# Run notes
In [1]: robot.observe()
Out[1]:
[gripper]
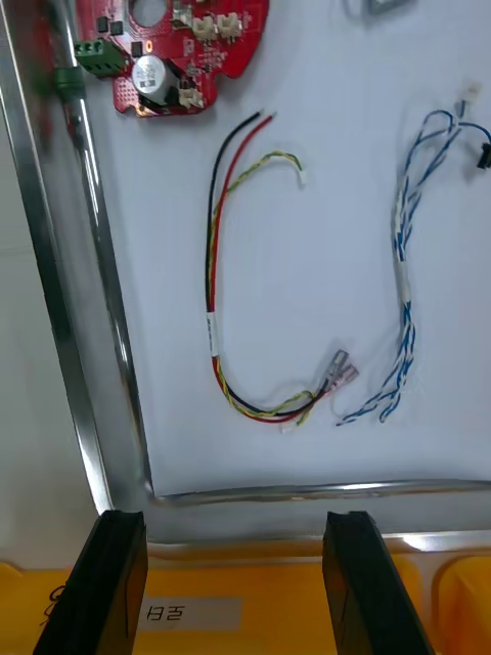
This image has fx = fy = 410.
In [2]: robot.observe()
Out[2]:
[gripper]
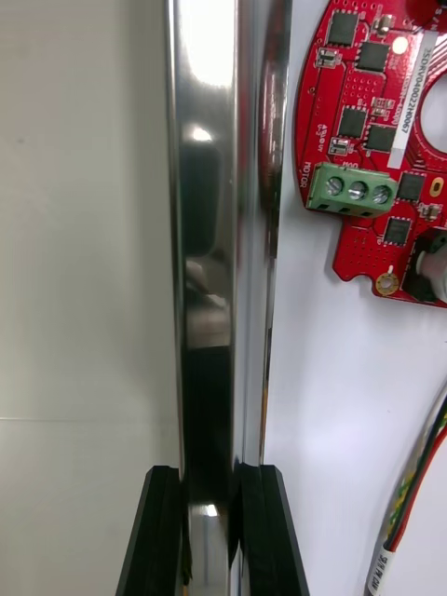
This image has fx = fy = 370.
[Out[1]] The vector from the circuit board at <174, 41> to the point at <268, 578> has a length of 27.8 centimetres.
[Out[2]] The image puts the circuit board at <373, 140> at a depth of 9.7 centimetres.
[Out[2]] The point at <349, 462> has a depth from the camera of 13.2 centimetres.
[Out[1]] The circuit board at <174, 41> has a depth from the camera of 17.3 centimetres.
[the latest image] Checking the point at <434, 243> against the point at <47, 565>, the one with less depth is the point at <434, 243>.
